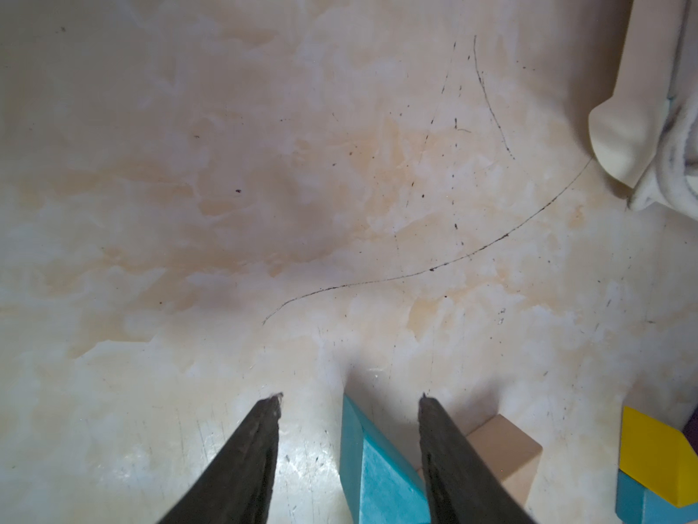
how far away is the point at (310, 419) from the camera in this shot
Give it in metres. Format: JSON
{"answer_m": 0.14}

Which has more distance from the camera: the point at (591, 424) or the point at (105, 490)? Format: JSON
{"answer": "point at (591, 424)"}

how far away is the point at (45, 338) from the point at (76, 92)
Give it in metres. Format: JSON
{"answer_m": 0.09}

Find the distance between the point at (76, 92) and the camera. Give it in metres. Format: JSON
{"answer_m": 0.10}

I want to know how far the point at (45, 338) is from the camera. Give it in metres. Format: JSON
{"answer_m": 0.11}

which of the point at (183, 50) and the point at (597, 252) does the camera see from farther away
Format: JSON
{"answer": "point at (597, 252)"}

